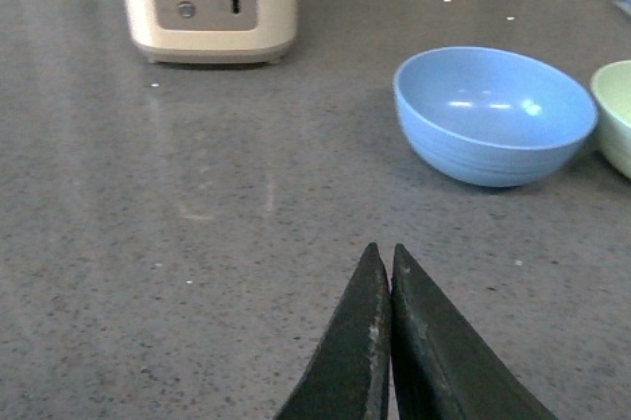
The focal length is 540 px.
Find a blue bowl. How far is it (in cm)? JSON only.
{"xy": [496, 119], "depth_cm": 42.1}
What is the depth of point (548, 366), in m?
0.26
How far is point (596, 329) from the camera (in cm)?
28.2
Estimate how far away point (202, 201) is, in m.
0.35
